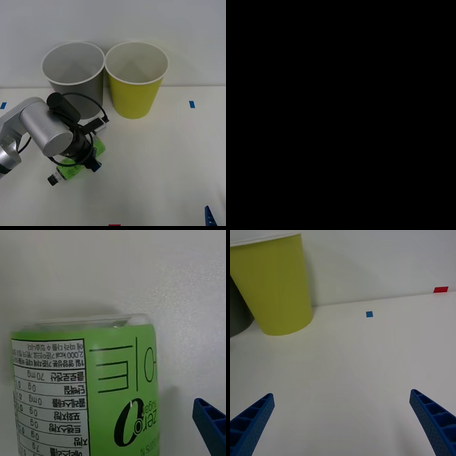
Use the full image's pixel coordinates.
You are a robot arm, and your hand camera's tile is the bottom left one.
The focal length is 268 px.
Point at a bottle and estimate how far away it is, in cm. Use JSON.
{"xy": [88, 427], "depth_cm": 9.2}
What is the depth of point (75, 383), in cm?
9.1
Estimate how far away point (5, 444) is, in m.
0.155
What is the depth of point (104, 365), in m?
0.091
